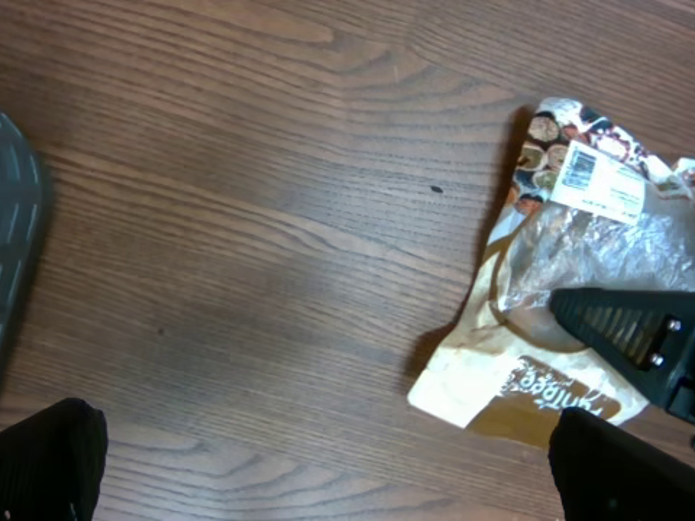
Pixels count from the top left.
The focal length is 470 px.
### Check whether the distance from the camera to the surface at (420, 120) exceeds 20 cm.
[a] No
[b] Yes
[b] Yes

### What is the distance between the camera and the surface at (203, 348)?
[a] 30.6 cm
[b] 50.6 cm
[c] 18.4 cm
[d] 83.9 cm
[a] 30.6 cm

### Is the surface at (5, 268) at a shallower depth than the surface at (422, 336)?
[a] Yes
[b] No
[a] Yes

### From this vantage point, how far off is the surface at (429, 460)?
[a] 33.3 cm
[b] 21.3 cm
[a] 33.3 cm

### How distant is the surface at (429, 460) from the surface at (420, 120)?
[a] 44.7 cm
[b] 23.5 cm
[b] 23.5 cm

### Depth of the surface at (152, 397) from the viewer?
[a] 14.0 cm
[b] 30.3 cm
[b] 30.3 cm

### What's the camera depth reading for the surface at (495, 473)?
[a] 34.1 cm
[b] 16.4 cm
[a] 34.1 cm

### Say how far the surface at (422, 336) is from the surface at (5, 268).
[a] 50.3 cm
[b] 24.9 cm
[c] 6.1 cm
[d] 12.3 cm
[b] 24.9 cm

